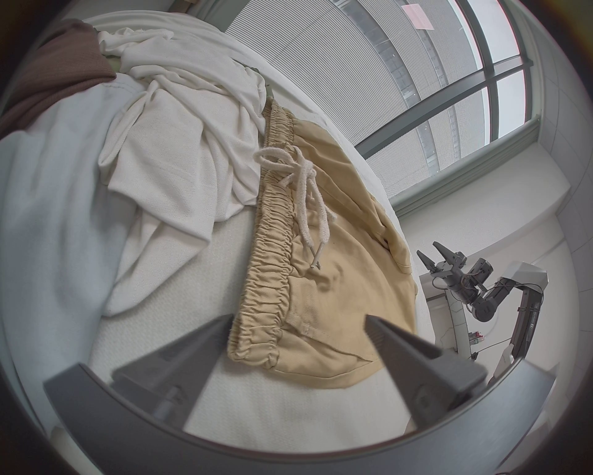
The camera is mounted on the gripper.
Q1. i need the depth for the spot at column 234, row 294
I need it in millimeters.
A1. approximately 89 mm

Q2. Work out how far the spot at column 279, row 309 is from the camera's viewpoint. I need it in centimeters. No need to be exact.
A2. approximately 9 cm

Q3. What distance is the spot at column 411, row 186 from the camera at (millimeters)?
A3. approximately 1544 mm

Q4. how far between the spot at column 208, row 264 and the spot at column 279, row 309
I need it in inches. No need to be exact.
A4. approximately 2 in

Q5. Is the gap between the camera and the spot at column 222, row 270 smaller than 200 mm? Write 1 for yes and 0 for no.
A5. 1

